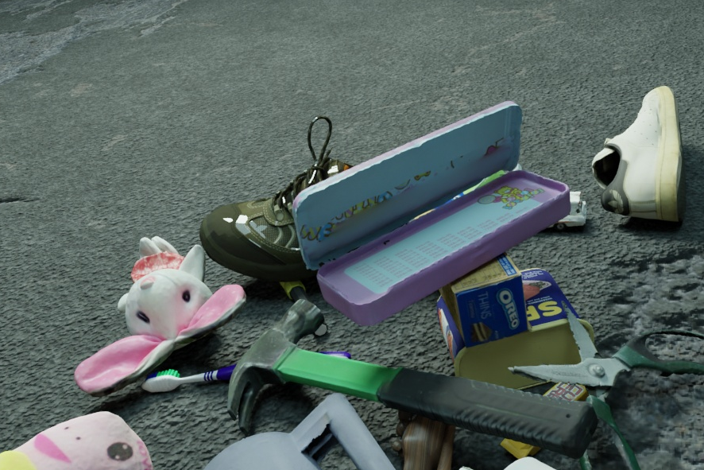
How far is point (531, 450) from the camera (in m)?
0.547
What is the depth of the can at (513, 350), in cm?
62.2
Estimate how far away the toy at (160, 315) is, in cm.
70.2
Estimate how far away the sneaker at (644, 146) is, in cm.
85.7
